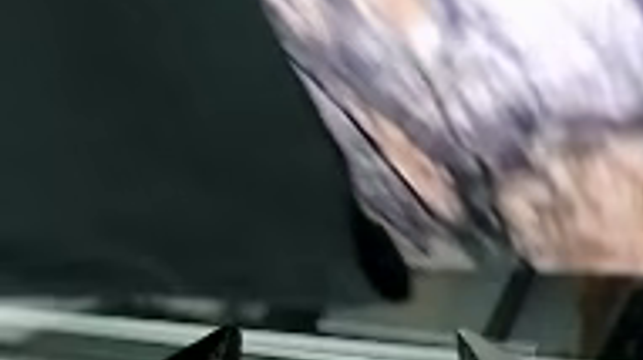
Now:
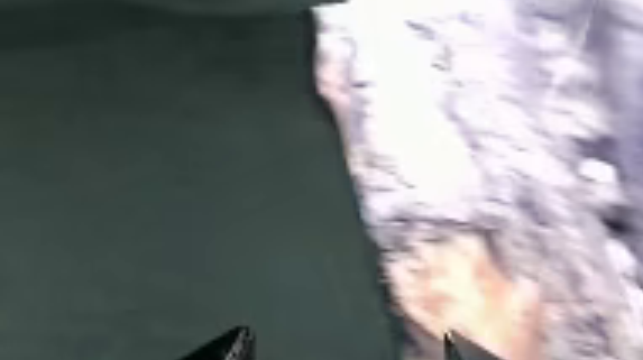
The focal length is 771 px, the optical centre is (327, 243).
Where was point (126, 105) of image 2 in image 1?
out of view
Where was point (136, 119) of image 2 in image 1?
out of view
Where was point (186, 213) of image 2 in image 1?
out of view
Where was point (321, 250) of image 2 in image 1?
[211, 10]
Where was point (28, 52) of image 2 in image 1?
out of view
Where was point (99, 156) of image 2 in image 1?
out of view
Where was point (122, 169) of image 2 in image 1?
out of view
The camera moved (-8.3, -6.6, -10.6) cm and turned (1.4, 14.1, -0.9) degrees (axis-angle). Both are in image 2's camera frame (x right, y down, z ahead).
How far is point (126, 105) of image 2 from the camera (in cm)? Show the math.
Same point in image 1: out of view, so can't triangulate
Depth ≈ 29.3 cm
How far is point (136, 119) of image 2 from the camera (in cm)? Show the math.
Same point in image 1: out of view, so can't triangulate
Depth ≈ 29.6 cm
